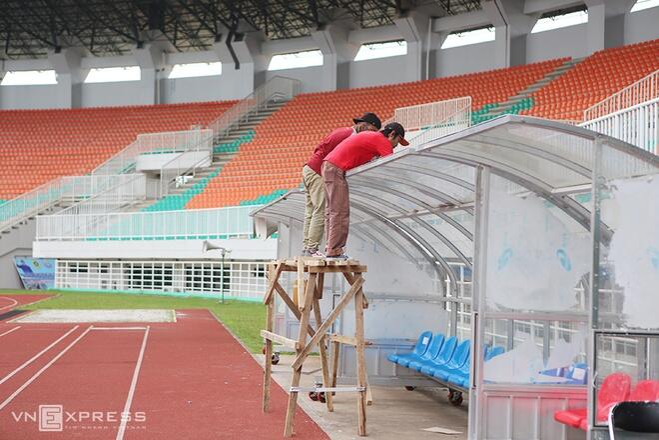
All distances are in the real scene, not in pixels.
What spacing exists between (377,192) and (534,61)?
34036mm

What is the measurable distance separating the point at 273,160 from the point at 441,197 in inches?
1308

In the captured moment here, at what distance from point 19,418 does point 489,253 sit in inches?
217

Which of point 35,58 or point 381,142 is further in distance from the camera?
point 35,58

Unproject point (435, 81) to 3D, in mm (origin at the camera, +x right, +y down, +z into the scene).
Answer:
(5292, -6882, 44688)

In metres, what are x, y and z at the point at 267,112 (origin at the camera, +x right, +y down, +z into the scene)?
(-3.56, -6.12, 51.22)

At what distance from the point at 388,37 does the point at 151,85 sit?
15.6 m

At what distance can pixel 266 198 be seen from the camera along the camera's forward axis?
121 feet

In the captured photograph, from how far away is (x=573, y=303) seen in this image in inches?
307

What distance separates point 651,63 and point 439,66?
16809 mm

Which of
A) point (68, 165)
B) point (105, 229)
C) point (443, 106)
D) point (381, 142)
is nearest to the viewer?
point (381, 142)

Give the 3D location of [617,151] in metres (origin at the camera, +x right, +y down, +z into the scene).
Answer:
(2.22, -0.53, 6.92)

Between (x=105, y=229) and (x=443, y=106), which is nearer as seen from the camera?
(x=443, y=106)

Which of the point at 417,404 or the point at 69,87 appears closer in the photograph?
the point at 417,404

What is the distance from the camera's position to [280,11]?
50.6 meters

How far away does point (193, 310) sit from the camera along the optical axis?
1101 inches

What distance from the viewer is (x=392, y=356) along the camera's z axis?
1221 cm

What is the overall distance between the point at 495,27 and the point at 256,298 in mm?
18931

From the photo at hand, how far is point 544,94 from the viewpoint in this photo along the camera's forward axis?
35531 mm

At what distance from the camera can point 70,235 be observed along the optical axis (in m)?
39.9

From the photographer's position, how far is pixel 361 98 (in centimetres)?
4691

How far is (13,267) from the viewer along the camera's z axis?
139 ft

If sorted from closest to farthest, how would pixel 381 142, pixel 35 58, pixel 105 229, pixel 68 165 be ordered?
pixel 381 142 < pixel 105 229 < pixel 68 165 < pixel 35 58
